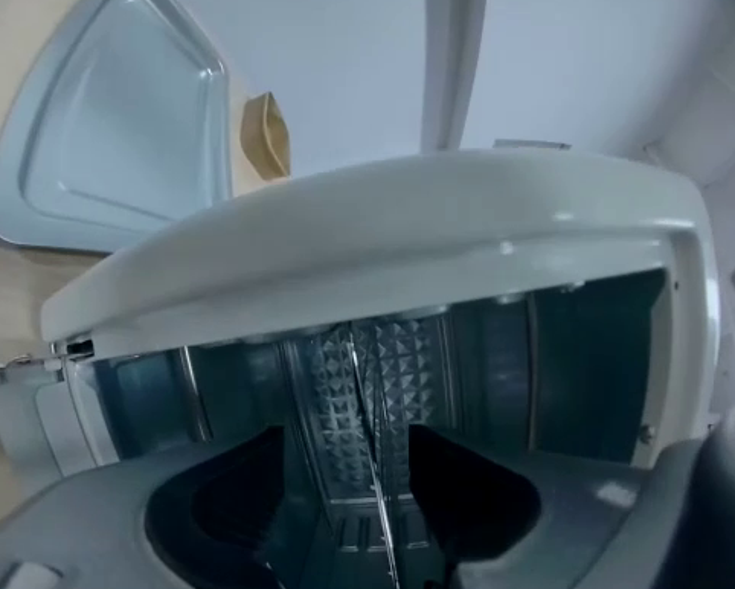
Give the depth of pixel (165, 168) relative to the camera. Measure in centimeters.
Looks like 14.9cm.
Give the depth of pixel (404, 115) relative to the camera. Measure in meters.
Depth: 1.021m.
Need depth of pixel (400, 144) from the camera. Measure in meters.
The camera is 1.184m from pixel (400, 144).
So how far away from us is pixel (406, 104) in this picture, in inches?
Somewhere near 38.1in.
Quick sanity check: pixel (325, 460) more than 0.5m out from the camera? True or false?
false
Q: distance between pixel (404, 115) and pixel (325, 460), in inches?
approx 54.7in
